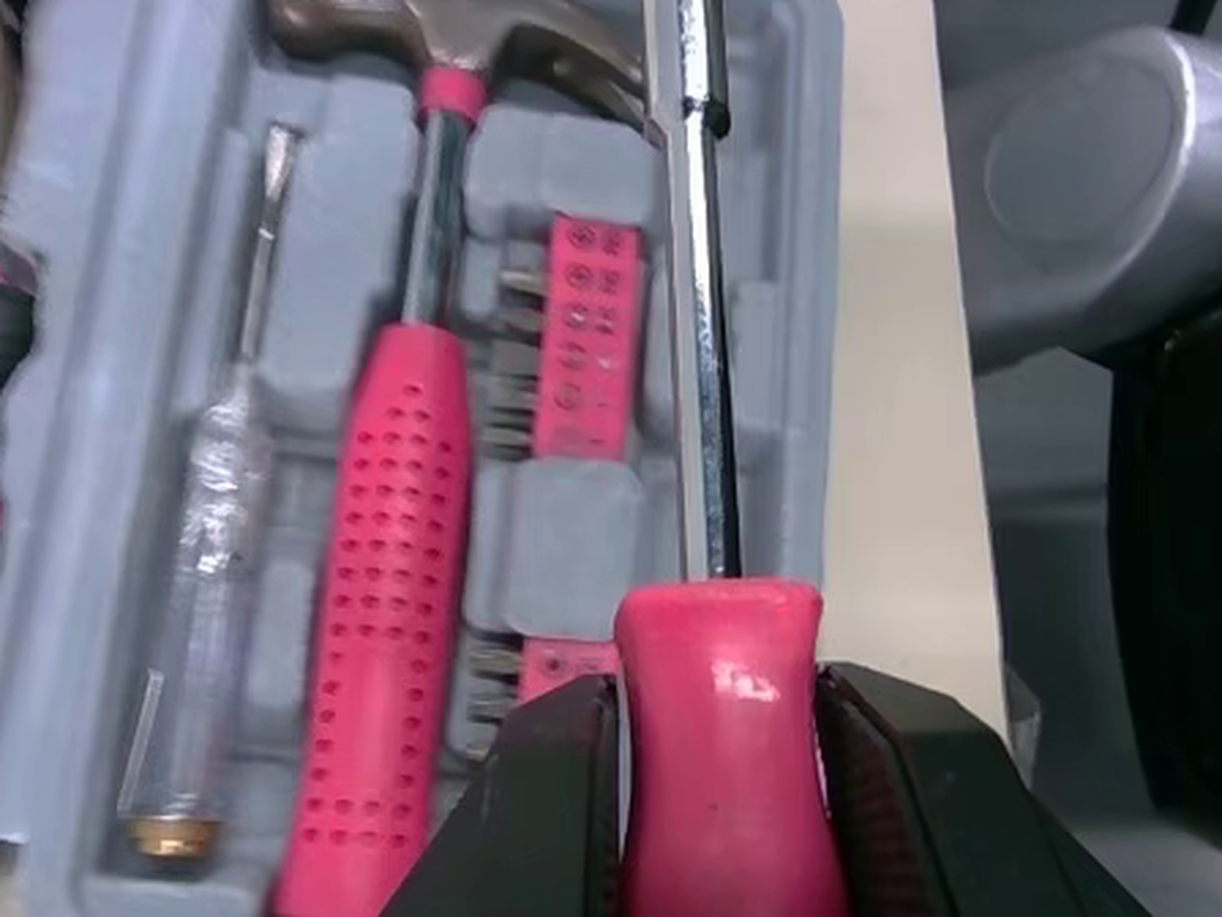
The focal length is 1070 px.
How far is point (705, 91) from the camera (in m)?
0.104
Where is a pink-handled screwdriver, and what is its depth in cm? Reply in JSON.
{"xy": [716, 888], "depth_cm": 8.0}
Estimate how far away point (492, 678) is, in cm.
17.7
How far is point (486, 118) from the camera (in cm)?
19.4
